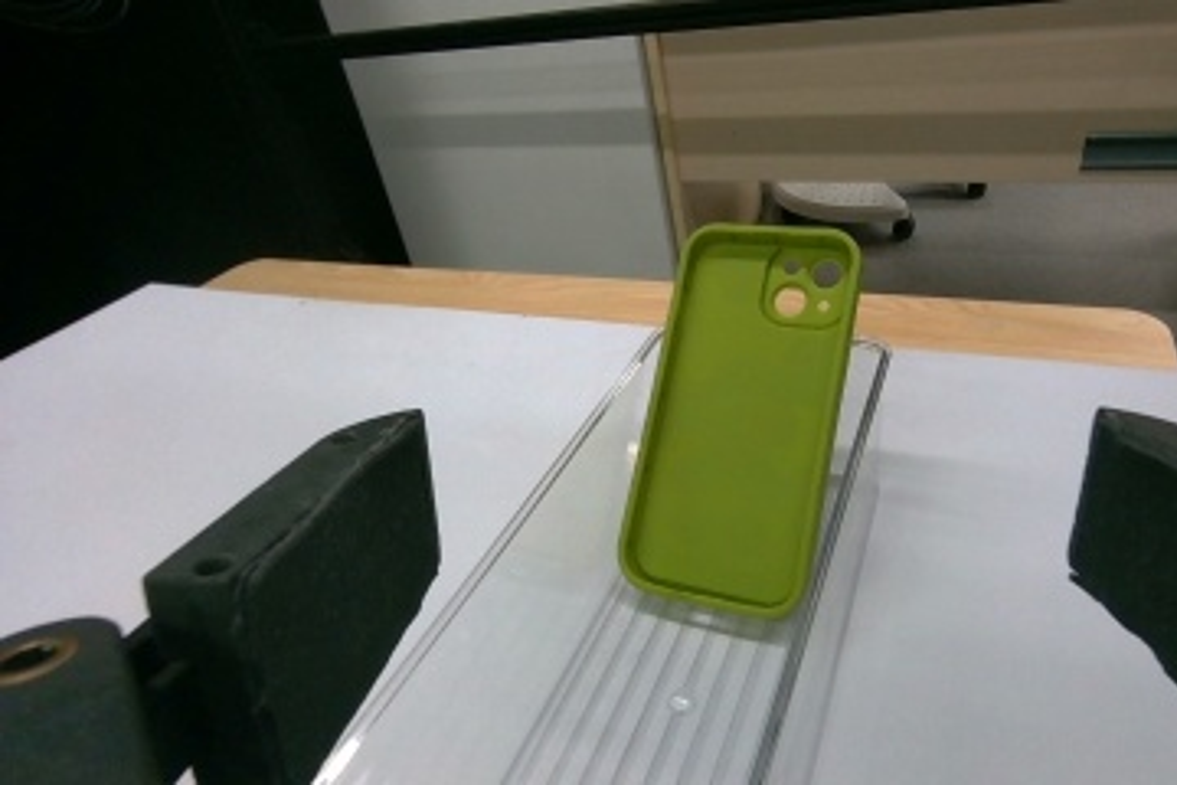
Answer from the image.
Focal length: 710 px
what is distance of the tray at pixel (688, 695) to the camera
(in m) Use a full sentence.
The tray at pixel (688, 695) lies at roughly 0.246 m from the camera.
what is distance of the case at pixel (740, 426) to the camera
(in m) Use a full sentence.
The case at pixel (740, 426) lies at roughly 0.284 m from the camera.
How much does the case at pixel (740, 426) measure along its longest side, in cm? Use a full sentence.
The length of the case at pixel (740, 426) is about 15.4 cm.
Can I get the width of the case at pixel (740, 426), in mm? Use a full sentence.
A grasp on the case at pixel (740, 426) requires a jaw opening of about 76 mm.
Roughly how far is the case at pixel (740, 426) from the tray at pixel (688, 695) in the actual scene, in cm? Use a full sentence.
distance from the case at pixel (740, 426) to the tray at pixel (688, 695) is roughly 10.1 cm
